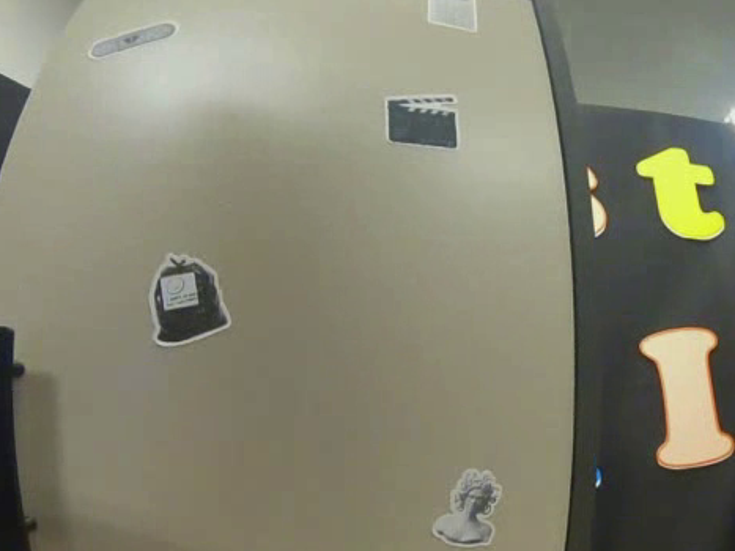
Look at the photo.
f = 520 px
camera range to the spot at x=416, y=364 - 25 centimeters.
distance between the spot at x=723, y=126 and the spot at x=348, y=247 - 136 centimeters.
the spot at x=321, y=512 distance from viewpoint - 22 centimeters.
